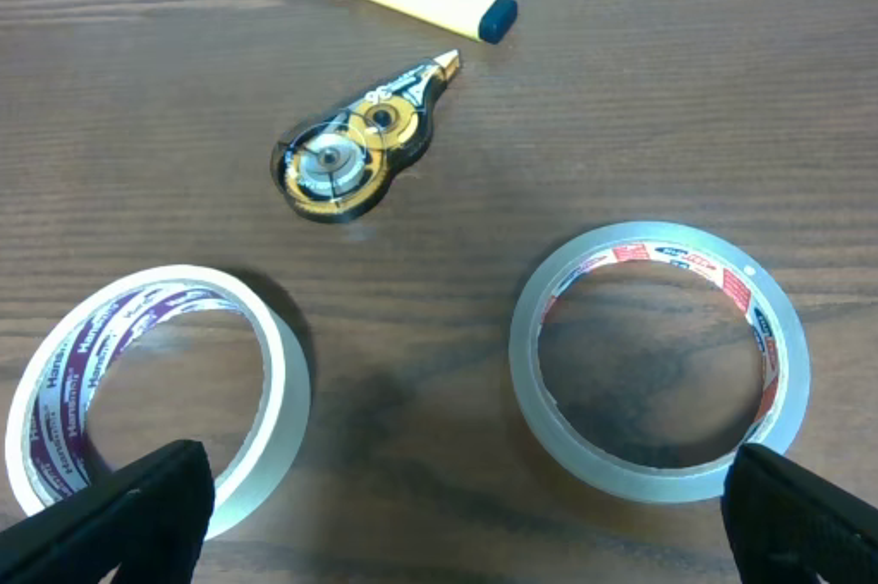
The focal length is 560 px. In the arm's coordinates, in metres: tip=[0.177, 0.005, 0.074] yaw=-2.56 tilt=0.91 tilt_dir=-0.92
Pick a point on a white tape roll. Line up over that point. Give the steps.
White tape roll: pixel (150, 394)
Going straight down, the gripper lands at: (484, 505)
Gap right in the image ≈ -0.121 m
Gap up in the image ≈ 0.036 m
Image right, in the arm's axes = (cos(yaw), sin(yaw)) = (cos(-2.56), sin(-2.56)) = (-0.836, -0.549)
Image up, in the arm's axes = (-sin(yaw), cos(yaw)) = (0.549, -0.836)
Move = gap right × image right + gap up × image up = -0.121 × (-0.836, -0.549) + 0.036 × (0.549, -0.836) = (0.121, 0.036) m
Goal = tip + move = (0.177, 0.005) + (0.121, 0.036) = (0.298, 0.041) m
Distance to move = √(0.121² + 0.036²) = 0.126 m
Lined up to begin with (within 0.02 m)? 0.126 ≥ 0.02, so no
